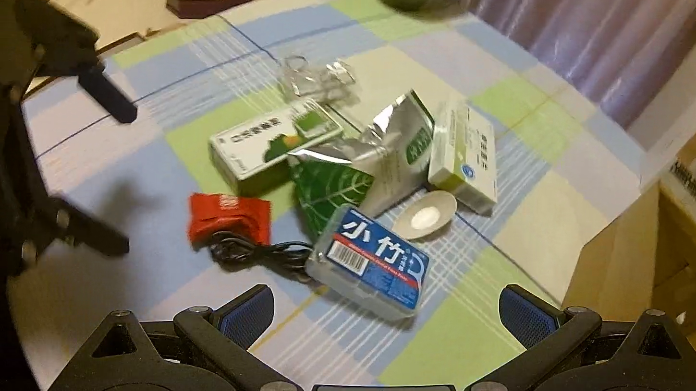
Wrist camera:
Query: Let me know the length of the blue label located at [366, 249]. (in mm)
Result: about 73 millimetres
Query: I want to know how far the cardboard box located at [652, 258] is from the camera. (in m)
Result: about 0.199 metres
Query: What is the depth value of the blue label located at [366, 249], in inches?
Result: about 9.6 inches
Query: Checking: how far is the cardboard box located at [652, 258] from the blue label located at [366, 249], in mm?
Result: about 205 millimetres
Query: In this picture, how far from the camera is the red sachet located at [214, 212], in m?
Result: about 0.249 metres
